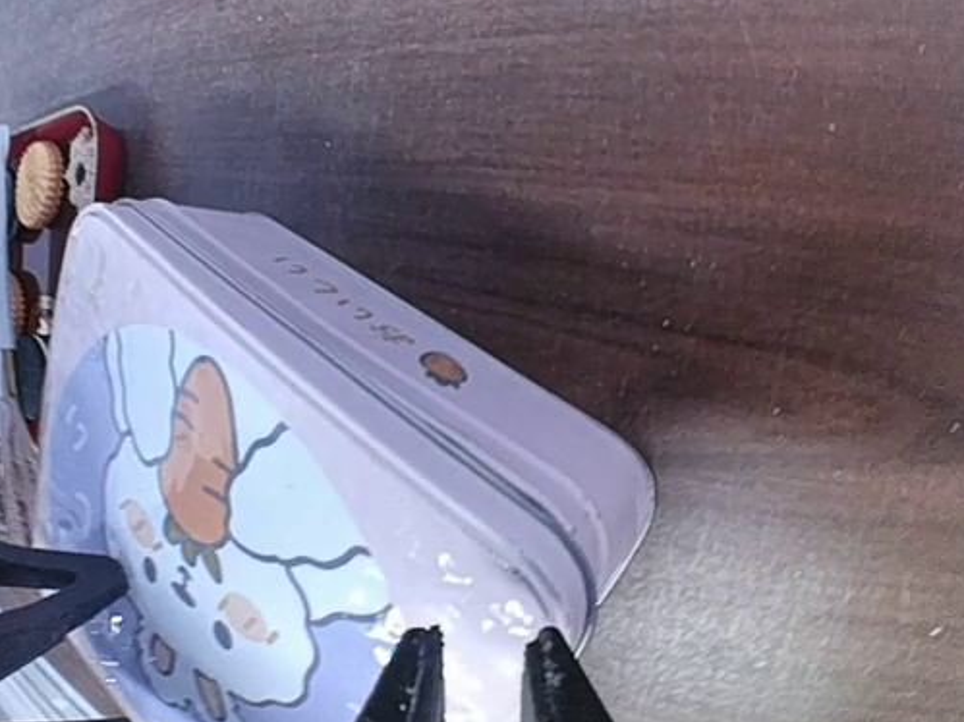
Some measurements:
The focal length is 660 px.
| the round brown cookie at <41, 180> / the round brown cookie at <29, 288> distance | 6.8 cm |
